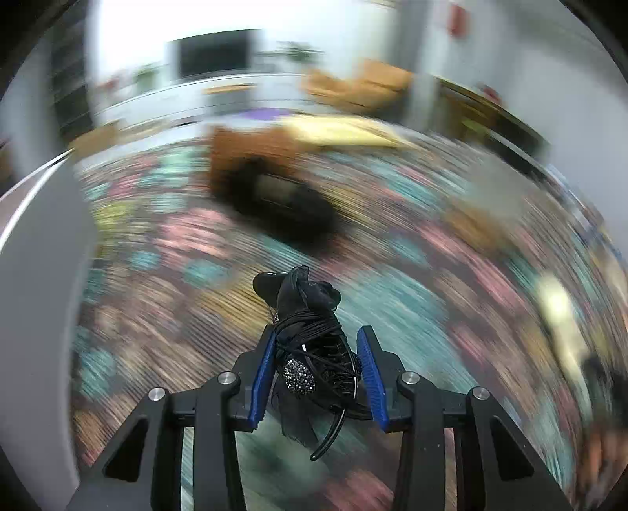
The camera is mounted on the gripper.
I'm trying to figure out if the spot at (186, 168) or the spot at (342, 359) is closer to the camera. Which? Answer in a sentence. Between the spot at (186, 168) and the spot at (342, 359), the one closer to the camera is the spot at (342, 359).
How far away from the viewer does the black hair accessory seen at (310, 346) sit? Answer in a sentence. Seen from the camera, the black hair accessory seen at (310, 346) lies at a depth of 96 millimeters.
Estimate how far from the lens the spot at (160, 212) is. Tell me briefly. The spot at (160, 212) sits 194 millimeters from the camera.
